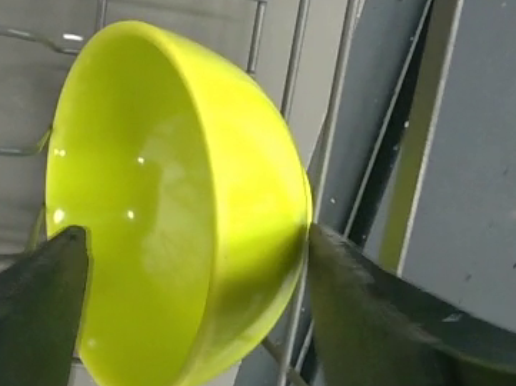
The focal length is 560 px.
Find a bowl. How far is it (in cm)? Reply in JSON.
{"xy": [176, 163], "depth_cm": 19.2}
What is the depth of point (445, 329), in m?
0.080
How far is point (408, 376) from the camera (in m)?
0.077
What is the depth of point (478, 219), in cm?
28.0
